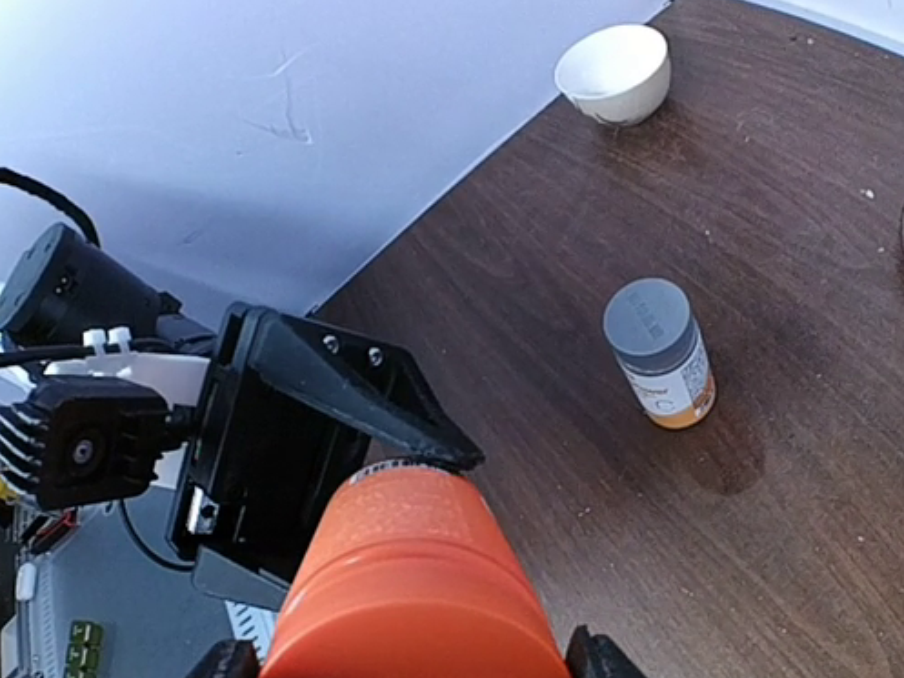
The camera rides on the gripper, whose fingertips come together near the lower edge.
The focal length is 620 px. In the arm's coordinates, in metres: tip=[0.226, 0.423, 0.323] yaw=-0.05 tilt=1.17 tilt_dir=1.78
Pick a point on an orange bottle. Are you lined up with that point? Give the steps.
Orange bottle: at (417, 668)
Spot straight below the gripper: (413, 670)
Gap right in the picture ≈ 0.010 m
Gap up in the picture ≈ -0.002 m
Picture right, in the arm's axes = (cos(yaw), sin(yaw)) = (cos(-0.05), sin(-0.05)) = (0.999, -0.050)
Picture up, in the arm's axes = (-sin(yaw), cos(yaw)) = (0.050, 0.999)
Move = gap right · picture right + gap up · picture up = 0.010 · (0.999, -0.050) + (-0.002) · (0.050, 0.999) = (0.010, -0.002) m
Goal = tip + move = (0.226, 0.423) + (0.010, -0.002) = (0.236, 0.421) m
Distance to move = √(0.010² + (-0.002)²) = 0.010 m
Lined up (within 0.02 m)? 0.010 < 0.02, so yes
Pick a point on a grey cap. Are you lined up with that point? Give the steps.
Grey cap: at (652, 331)
Spot straight below the gripper: (413, 670)
Gap right in the picture ≈ 0.039 m
Gap up in the picture ≈ 0.190 m
Picture right, in the arm's axes = (cos(yaw), sin(yaw)) = (cos(-0.05), sin(-0.05)) = (0.999, -0.050)
Picture up, in the arm's axes = (-sin(yaw), cos(yaw)) = (0.050, 0.999)
Move = gap right · picture right + gap up · picture up = 0.039 · (0.999, -0.050) + 0.190 · (0.050, 0.999) = (0.048, 0.188) m
Goal = tip + move = (0.226, 0.423) + (0.048, 0.188) = (0.274, 0.611) m
Distance to move = √(0.048² + 0.188²) = 0.194 m
Lined up (within 0.02 m)? 0.194 ≥ 0.02, so no
